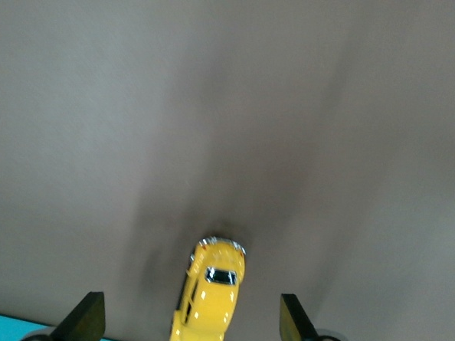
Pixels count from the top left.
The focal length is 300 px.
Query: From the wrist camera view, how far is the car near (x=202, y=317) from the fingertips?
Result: The distance separating the car near (x=202, y=317) from the fingertips is 0.076m.
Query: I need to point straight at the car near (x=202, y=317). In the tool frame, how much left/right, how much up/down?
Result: Aligning the claw with the car near (x=202, y=317) in the gripper's frame takes 0.003m to the right and 0.045m down.
